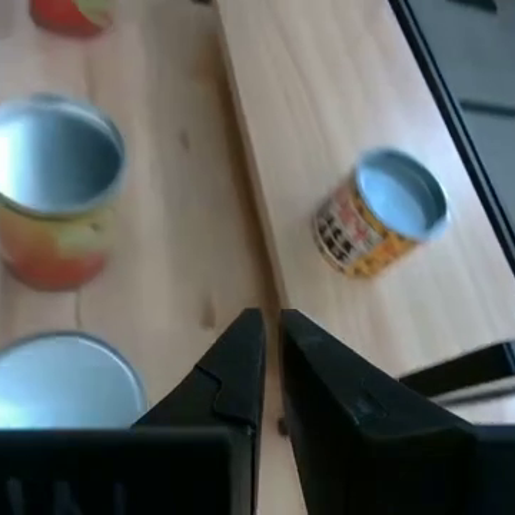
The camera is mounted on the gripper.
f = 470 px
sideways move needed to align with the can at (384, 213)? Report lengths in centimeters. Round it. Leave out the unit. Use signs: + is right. 7
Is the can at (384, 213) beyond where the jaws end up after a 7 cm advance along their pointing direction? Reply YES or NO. YES
